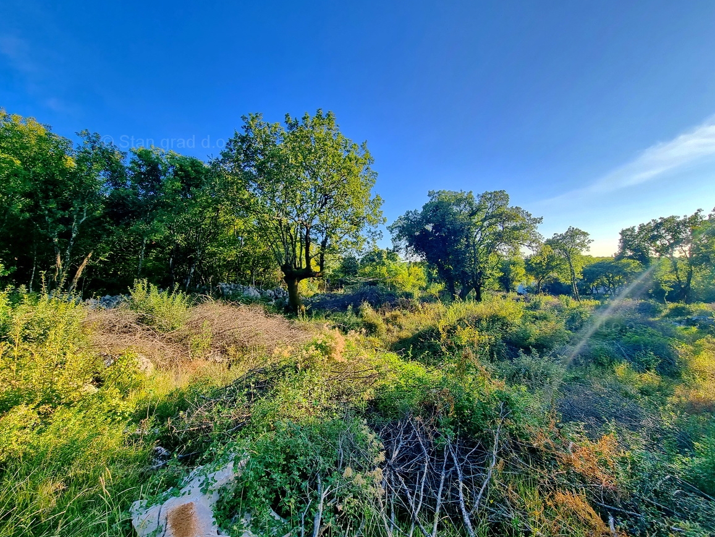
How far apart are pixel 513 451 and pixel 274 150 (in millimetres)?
10737

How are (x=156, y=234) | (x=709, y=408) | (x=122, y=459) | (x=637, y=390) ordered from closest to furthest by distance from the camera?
(x=122, y=459), (x=709, y=408), (x=637, y=390), (x=156, y=234)

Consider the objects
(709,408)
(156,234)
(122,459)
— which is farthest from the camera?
(156,234)

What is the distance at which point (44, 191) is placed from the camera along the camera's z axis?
8.47 metres

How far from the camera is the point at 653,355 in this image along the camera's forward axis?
5.76m

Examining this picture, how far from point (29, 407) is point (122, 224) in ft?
34.4

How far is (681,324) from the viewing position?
960 cm

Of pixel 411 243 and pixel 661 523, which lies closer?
pixel 661 523

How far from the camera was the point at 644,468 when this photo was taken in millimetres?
2282

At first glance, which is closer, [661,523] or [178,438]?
[661,523]

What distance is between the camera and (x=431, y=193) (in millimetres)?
18889

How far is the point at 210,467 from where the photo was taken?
199cm

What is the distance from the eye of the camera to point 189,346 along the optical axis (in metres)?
5.59

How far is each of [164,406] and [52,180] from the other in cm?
1048

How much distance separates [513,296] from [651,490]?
16.0 metres

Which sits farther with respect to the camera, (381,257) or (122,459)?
(381,257)

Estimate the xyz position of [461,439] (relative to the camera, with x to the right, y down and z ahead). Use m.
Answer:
(1.12, 1.83, 2.76)

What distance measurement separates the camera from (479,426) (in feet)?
9.26

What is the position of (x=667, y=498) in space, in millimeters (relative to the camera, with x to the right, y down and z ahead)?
(2451, 1812, 2048)

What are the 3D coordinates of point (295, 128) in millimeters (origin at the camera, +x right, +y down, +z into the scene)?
(-2516, -5672, 10080)

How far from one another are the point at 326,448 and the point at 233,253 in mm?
13309

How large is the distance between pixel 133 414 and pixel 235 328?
334cm

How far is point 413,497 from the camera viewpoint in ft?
6.81
